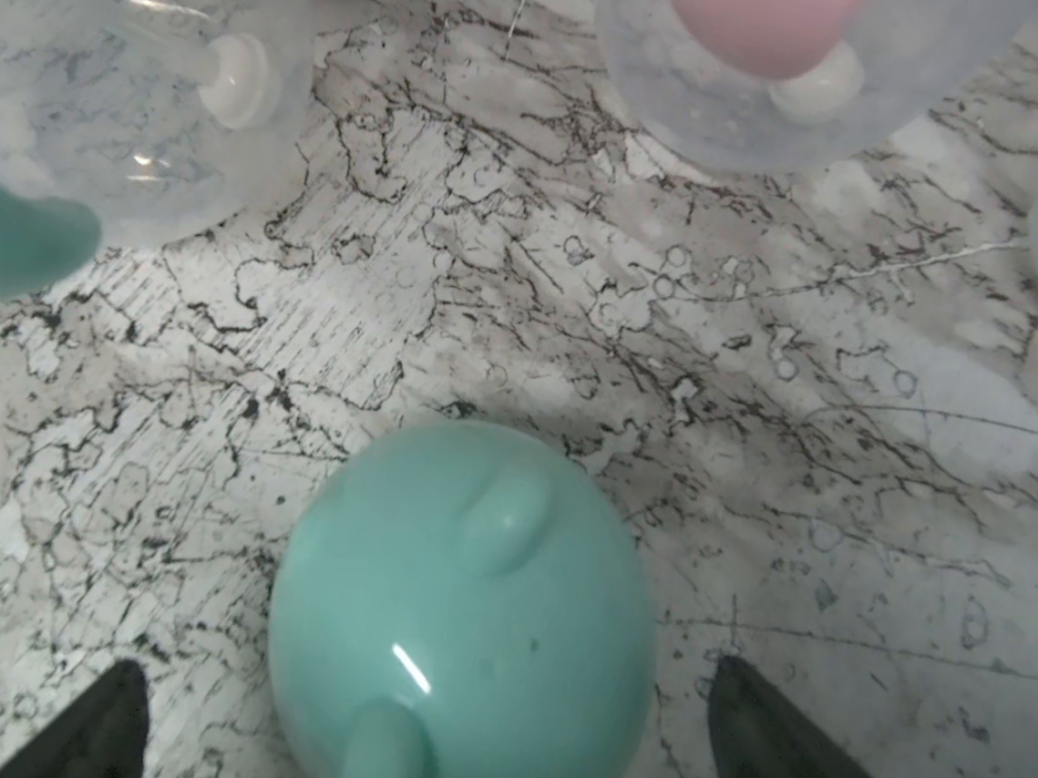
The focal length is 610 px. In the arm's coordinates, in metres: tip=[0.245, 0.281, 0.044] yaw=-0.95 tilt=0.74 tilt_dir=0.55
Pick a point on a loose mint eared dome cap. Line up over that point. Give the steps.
Loose mint eared dome cap: at (459, 646)
Spot straight below the gripper: (435, 702)
Error right in the picture ≈ 0.002 m
Error up in the picture ≈ 0.010 m
Picture right, in the arm's axes = (cos(yaw), sin(yaw)) = (cos(-0.95), sin(-0.95)) = (0.582, -0.813)
Picture up, in the arm's axes = (-sin(yaw), cos(yaw)) = (0.813, 0.582)
Move = error right × picture right + error up × picture up = 0.002 × (0.582, -0.813) + 0.010 × (0.813, 0.582) = (0.009, 0.004) m
Goal = tip + move = (0.245, 0.281) + (0.009, 0.004) = (0.254, 0.285) m
Length of the move = √(0.009² + 0.004²) = 0.010 m
Lined up before moving (within 0.02 m)? 0.010 < 0.02, so yes
